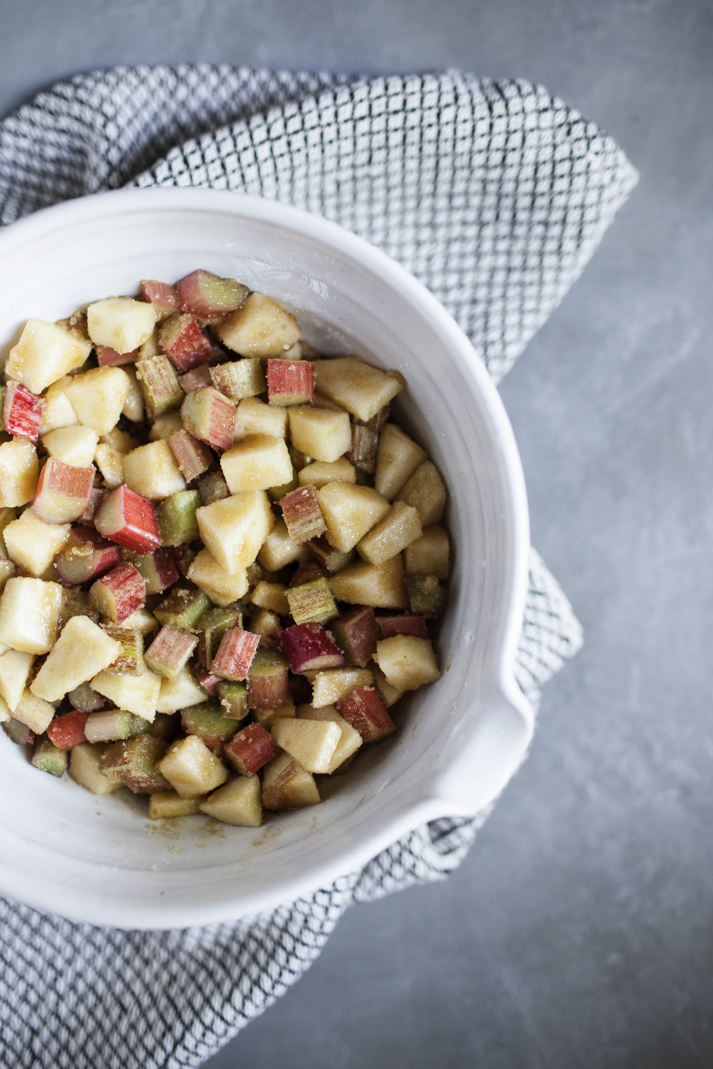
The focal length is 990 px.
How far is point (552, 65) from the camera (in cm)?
42.6
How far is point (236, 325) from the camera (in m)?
0.348
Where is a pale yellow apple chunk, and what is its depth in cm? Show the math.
Pixel: (357, 385)
Opposite edges: (314, 373), (396, 394)
Size in the image = √((396 - 314)² + (394 - 373)²) = 85 px
Actual size ≈ 2.9 cm
Depth = focal length × actual size / size in the image = 990 × 2.9 / 85 = 33.8 cm
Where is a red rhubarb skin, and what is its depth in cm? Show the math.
Pixel: (308, 648)
Opposite edges: (277, 636), (343, 661)
Size in the image = √((343 - 277)² + (661 - 636)²) = 71 px
Actual size ≈ 2.5 cm
Depth = focal length × actual size / size in the image = 990 × 2.5 / 71 = 34.9 cm
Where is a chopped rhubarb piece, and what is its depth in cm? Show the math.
Pixel: (210, 294)
Opposite edges: (178, 292), (246, 296)
Size in the image = √((246 - 178)² + (296 - 292)²) = 68 px
Actual size ≈ 2.4 cm
Depth = focal length × actual size / size in the image = 990 × 2.4 / 68 = 34.9 cm
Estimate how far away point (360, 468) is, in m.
0.360
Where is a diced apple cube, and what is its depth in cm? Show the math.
Pixel: (74, 658)
Opposite edges: (38, 696), (103, 631)
Size in the image = √((103 - 38)² + (696 - 631)²) = 92 px
Actual size ≈ 3.1 cm
Depth = focal length × actual size / size in the image = 990 × 3.1 / 92 = 33.4 cm
